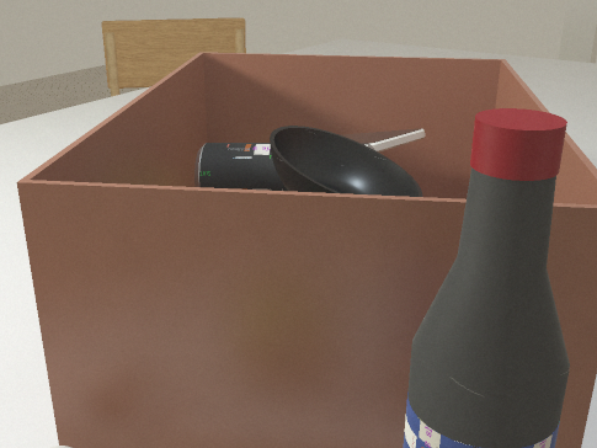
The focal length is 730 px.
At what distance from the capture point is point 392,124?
2.425ft

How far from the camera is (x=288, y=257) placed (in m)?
0.37

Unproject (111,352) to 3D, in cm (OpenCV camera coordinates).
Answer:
(-10.5, 7.2, 40.4)

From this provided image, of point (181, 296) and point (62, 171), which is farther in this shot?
point (62, 171)

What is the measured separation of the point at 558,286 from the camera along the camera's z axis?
1.177ft

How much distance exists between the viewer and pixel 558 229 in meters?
0.35

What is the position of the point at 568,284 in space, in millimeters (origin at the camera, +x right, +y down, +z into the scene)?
(132, 30, 358)

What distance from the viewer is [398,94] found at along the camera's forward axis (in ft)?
2.38

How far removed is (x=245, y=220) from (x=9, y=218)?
1.636 ft

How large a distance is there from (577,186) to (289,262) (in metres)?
0.17

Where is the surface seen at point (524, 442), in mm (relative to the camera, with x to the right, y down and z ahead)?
(83, 80, 266)

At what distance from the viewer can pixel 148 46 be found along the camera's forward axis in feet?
7.12

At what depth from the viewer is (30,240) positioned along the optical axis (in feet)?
1.25

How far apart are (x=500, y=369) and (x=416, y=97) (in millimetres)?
504

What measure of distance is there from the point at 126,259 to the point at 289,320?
0.301 ft

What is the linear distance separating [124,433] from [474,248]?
0.26 metres

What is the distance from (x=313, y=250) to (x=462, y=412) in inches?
5.01

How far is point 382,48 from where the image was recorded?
181.9cm

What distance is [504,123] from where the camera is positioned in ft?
0.80
